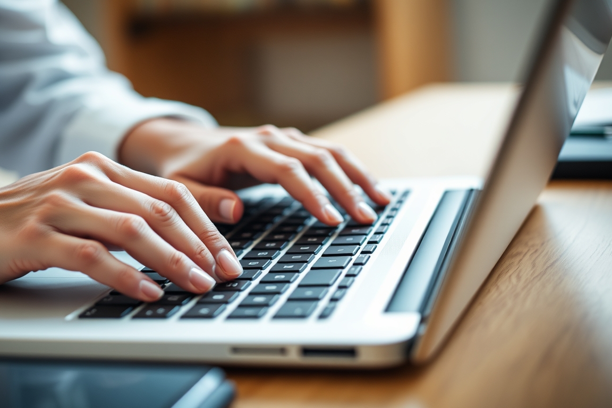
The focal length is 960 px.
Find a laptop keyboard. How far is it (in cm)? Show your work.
Position in the image: (271, 268)
Edge pixels: (79, 316), (405, 199)
Apparent size = √((405 - 79)² + (316 - 199)²) = 346 px
Real size ≈ 19.2 cm
Depth = focal length × real size / apparent size = 960 × 19.2 / 346 = 53.3 cm
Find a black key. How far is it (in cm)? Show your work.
Position in the image: (107, 312)
Edge pixels: (78, 315), (133, 308)
Apparent size = √((133 - 78)² + (315 - 308)²) = 55 px
Real size ≈ 2.8 cm
Depth = focal length × real size / apparent size = 960 × 2.8 / 55 = 48.9 cm
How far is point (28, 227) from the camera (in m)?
0.536
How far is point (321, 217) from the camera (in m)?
0.630
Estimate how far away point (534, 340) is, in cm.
45.5
